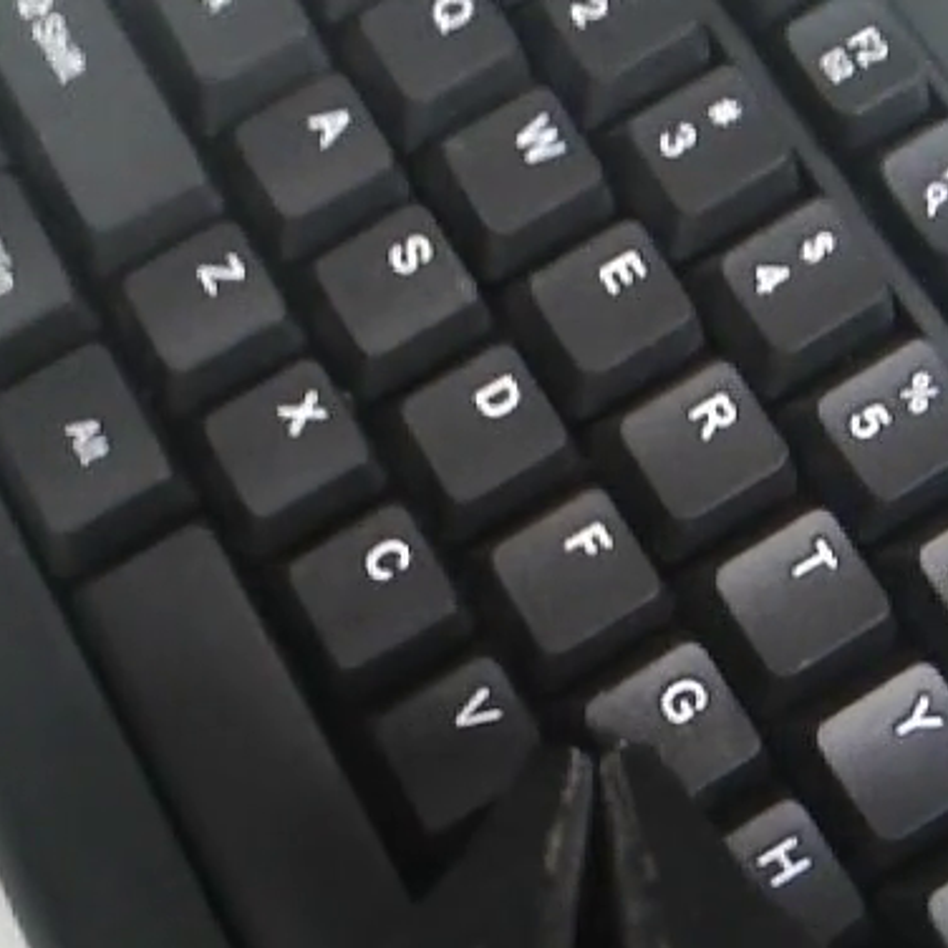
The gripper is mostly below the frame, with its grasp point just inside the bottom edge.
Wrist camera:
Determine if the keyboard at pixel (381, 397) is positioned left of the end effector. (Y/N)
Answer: Y
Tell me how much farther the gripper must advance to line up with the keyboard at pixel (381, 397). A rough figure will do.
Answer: Approx. 3 cm
